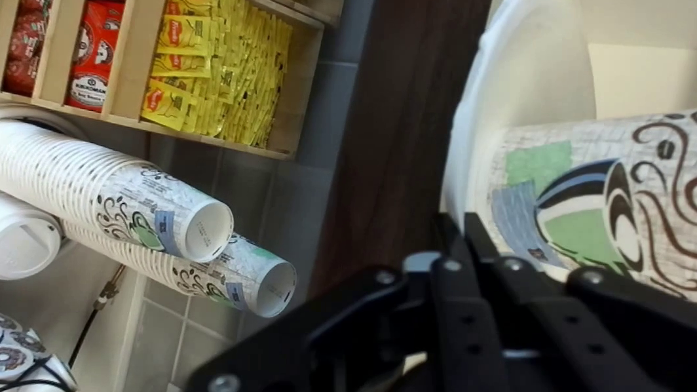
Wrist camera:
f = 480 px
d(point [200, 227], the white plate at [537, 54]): 35.3 cm
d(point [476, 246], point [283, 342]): 6.8 cm
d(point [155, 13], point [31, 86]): 23.5 cm
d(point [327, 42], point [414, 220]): 45.5 cm
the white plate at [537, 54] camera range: 18.2 cm
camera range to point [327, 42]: 61.4 cm
